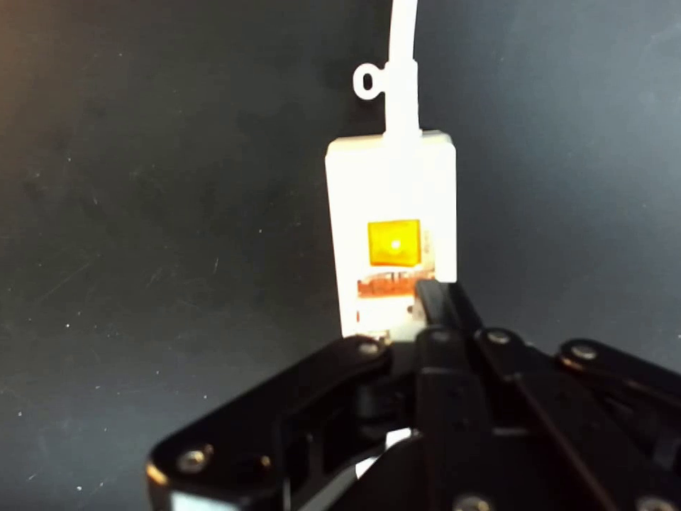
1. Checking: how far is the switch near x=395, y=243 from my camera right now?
Around 201 mm.
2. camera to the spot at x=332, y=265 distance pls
Around 256 mm.
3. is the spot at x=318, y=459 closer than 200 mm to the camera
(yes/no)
Yes.
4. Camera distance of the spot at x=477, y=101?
Around 221 mm.
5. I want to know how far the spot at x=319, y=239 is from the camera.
Around 251 mm.
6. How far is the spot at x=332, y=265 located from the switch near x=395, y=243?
Around 61 mm.
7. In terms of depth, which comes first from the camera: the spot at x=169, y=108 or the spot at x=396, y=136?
The spot at x=396, y=136.
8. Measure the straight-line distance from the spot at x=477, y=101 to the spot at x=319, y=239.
Around 95 mm.
